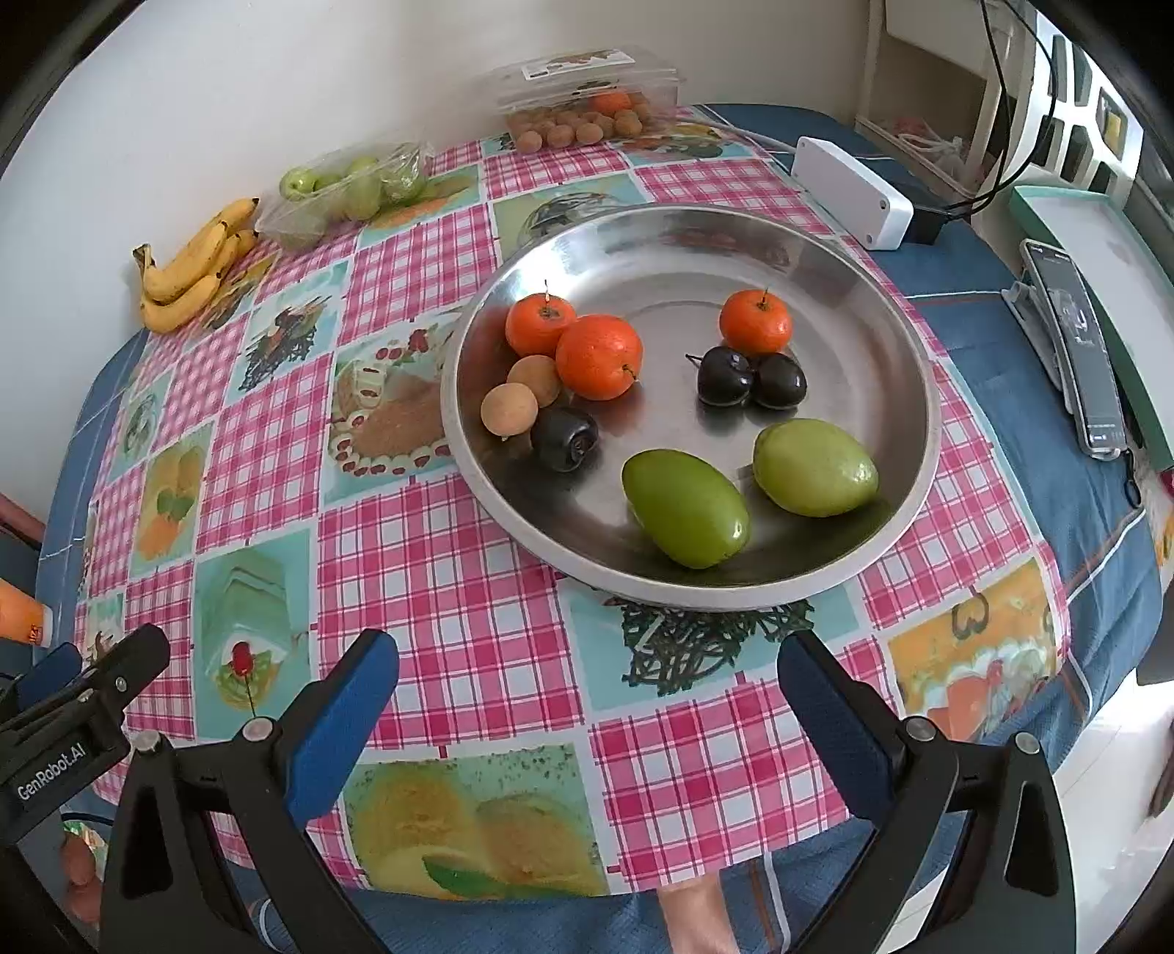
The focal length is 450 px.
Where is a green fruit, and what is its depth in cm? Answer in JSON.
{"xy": [687, 505], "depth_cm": 15.4}
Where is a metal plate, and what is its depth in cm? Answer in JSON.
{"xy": [658, 266], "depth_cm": 24.1}
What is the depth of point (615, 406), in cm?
21.2
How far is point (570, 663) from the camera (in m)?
0.169
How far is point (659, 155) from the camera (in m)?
0.303
